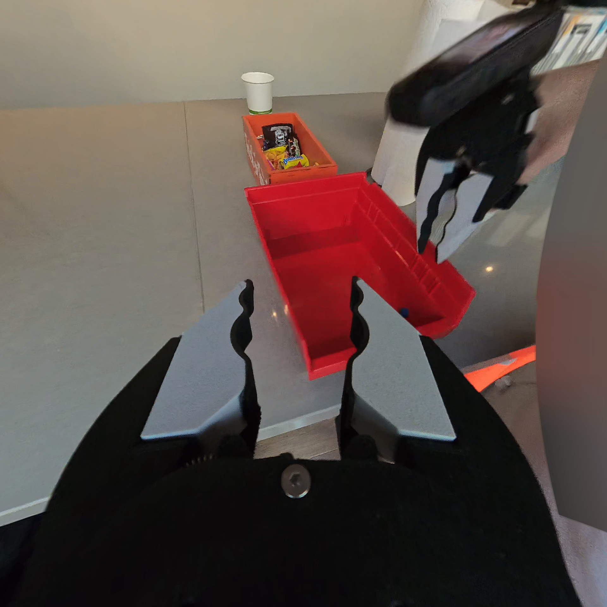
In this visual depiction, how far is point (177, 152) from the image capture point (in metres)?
0.66

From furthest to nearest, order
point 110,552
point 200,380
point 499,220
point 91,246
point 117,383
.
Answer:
point 499,220, point 91,246, point 117,383, point 200,380, point 110,552

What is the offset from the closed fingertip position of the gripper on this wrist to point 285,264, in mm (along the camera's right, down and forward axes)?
(-32, -53, 289)

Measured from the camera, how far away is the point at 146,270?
0.42 metres

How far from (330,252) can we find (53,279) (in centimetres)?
45.3

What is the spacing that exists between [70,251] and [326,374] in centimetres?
48.4

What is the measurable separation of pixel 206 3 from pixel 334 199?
213.8 cm

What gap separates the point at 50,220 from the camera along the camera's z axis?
0.48 meters

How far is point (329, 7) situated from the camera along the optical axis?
1762 mm

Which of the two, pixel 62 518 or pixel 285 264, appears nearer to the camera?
pixel 62 518

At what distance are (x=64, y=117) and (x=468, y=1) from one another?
1018 mm

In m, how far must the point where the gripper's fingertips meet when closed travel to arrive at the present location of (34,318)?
0.44

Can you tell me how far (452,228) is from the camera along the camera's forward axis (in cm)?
25.8

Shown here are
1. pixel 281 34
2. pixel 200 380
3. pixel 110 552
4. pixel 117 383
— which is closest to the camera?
pixel 110 552

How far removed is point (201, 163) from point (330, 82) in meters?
0.90

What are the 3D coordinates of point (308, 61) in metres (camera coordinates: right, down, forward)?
(0.038, -1.864, 1.964)

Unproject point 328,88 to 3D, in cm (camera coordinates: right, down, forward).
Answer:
(11.2, -98.5, 116.6)

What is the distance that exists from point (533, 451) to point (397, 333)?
0.28 meters

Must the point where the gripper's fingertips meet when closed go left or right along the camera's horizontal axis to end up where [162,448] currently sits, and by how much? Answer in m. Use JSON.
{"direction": "left", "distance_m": 0.032}

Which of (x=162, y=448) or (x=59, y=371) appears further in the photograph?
(x=59, y=371)

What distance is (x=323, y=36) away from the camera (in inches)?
73.63

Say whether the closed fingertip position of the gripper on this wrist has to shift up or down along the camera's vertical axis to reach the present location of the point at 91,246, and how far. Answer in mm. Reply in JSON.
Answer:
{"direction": "up", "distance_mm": 87}

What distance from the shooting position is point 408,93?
0.17m

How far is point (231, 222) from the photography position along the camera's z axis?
0.50 meters

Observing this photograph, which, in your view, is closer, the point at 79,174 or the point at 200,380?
the point at 200,380

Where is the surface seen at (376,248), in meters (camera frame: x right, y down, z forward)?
(0.128, -0.097, 0.449)

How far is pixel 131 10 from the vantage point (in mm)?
1533
